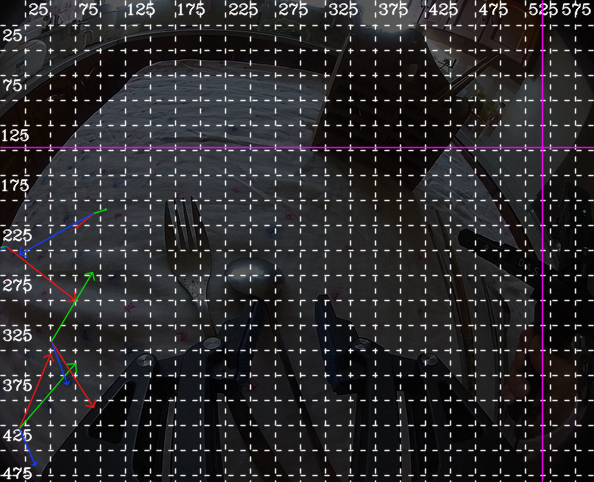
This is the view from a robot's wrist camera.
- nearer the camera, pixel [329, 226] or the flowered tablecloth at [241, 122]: pixel [329, 226]
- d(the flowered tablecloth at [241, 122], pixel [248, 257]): 17.3 cm
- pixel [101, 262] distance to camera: 10.9 cm
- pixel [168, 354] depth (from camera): 9.7 cm
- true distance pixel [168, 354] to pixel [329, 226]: 14.0 cm
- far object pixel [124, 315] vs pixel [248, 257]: pixel [248, 257]
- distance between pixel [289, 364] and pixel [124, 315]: 9.5 cm
